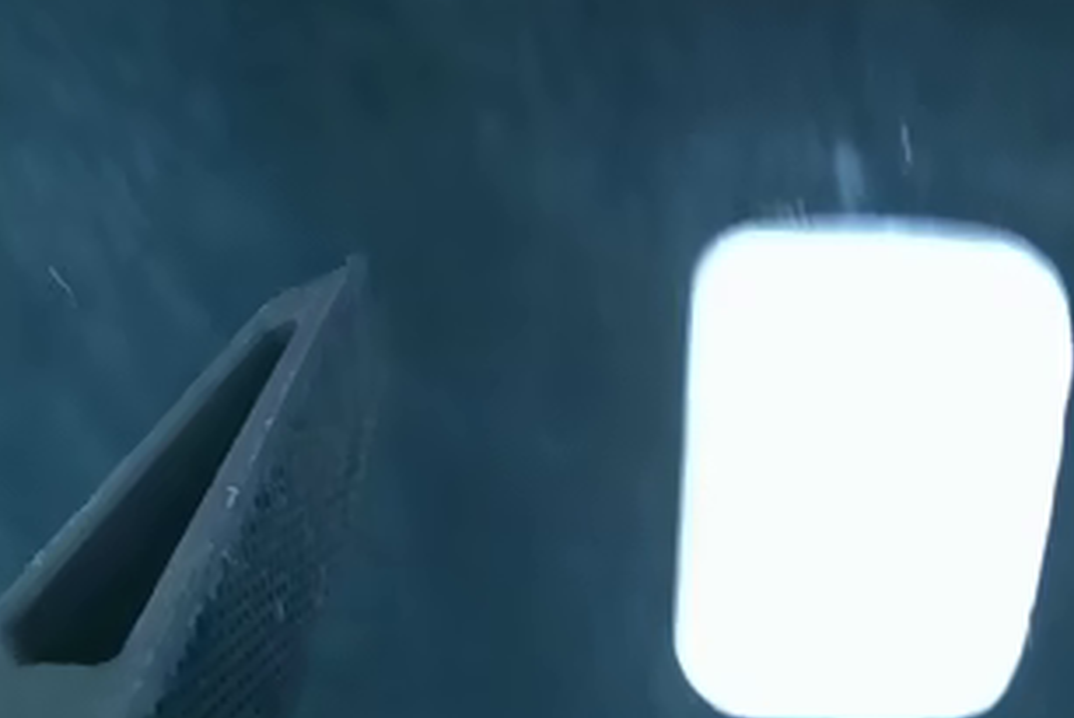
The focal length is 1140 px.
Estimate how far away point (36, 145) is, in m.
0.173
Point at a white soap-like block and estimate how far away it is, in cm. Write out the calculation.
Position in the image: (879, 327)
Edge pixels: (683, 463), (1053, 481)
Apparent size = √((1053 - 683)² + (481 - 463)²) = 370 px
Physical size ≈ 6.4 cm
Distance = focal length · physical size / apparent size = 1140 · 6.4 / 370 = 19.7 cm
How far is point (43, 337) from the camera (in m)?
0.185
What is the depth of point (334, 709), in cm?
21.3
